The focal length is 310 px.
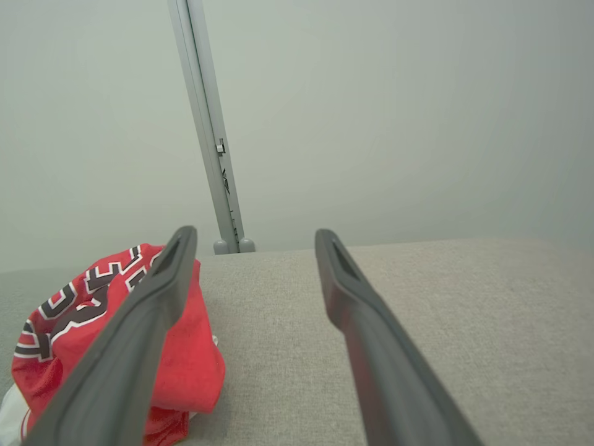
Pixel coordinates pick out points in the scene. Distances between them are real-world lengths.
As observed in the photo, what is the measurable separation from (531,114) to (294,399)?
2.322 ft

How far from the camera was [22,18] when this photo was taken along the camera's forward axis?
58.0 centimetres

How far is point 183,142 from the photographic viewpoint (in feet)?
2.261

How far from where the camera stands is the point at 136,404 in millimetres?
59

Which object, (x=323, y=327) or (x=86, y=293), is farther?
(x=323, y=327)

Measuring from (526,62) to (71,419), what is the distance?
2.622ft

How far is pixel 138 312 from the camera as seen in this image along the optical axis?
0.069 m

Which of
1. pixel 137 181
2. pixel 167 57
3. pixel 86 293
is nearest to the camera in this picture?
pixel 86 293

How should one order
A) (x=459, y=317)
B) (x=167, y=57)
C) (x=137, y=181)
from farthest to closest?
(x=137, y=181)
(x=167, y=57)
(x=459, y=317)

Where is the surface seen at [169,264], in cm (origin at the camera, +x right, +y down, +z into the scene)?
(-3.8, 1.2, 8.6)

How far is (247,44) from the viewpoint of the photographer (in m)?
0.604

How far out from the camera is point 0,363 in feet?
0.908

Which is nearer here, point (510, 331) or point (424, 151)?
point (510, 331)

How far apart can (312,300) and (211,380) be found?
0.545 ft

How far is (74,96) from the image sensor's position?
649 mm

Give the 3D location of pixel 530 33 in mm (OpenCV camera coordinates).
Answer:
(427, -347, 580)

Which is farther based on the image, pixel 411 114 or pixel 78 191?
pixel 78 191

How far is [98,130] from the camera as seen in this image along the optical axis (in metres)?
0.680

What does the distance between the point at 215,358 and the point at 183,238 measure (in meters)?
0.148

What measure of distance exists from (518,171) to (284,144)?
0.500 metres

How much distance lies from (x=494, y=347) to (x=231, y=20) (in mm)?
670

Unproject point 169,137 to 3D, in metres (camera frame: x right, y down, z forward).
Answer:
(-0.301, -0.203, 0.684)

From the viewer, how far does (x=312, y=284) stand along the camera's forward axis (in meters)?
0.373
